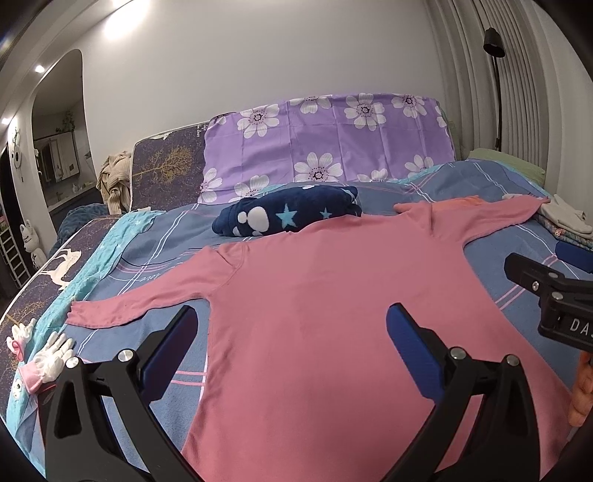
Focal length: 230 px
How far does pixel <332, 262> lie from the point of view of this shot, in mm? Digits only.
365
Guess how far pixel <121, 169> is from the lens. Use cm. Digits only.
105.1
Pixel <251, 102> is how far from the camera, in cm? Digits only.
114.8
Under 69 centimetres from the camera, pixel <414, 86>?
no
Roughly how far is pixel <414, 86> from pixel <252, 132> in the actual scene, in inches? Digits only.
45.6
